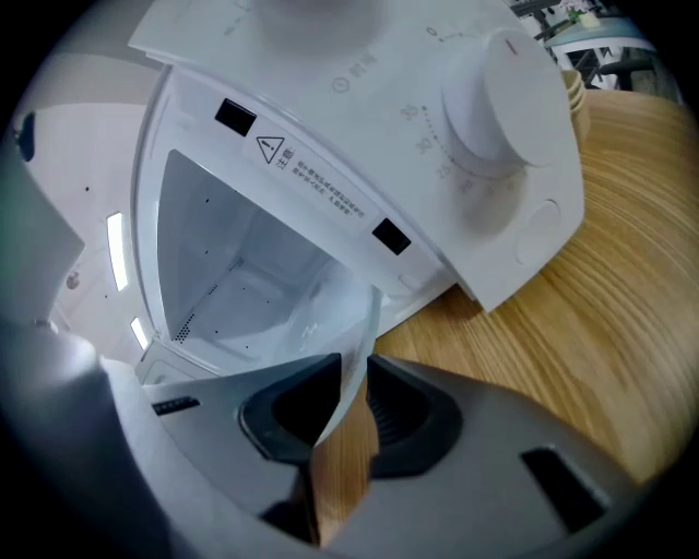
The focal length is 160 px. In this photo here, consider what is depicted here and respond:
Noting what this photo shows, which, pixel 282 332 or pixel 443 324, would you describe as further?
pixel 282 332

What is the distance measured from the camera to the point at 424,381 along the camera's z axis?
0.062 metres

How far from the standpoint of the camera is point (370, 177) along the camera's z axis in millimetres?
43

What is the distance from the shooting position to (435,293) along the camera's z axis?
0.113 metres

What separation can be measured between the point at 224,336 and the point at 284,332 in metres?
0.114

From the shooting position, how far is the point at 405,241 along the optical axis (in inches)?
3.51

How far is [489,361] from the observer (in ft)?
0.260

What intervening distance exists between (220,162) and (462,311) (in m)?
0.180

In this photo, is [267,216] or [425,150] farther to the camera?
[267,216]

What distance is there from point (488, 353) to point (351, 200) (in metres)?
0.123

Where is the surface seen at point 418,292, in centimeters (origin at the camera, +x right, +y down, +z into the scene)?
(4.5, 1.2, 11.1)

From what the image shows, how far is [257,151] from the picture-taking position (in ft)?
0.192

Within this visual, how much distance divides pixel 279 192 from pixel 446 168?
0.072 metres

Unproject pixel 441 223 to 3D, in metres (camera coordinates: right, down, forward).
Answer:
(0.029, -0.018, 0.051)

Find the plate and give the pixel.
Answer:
(356,337)

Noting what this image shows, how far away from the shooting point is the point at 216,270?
0.266 meters

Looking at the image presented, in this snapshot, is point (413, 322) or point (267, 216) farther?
point (267, 216)

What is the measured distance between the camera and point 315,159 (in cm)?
6.3
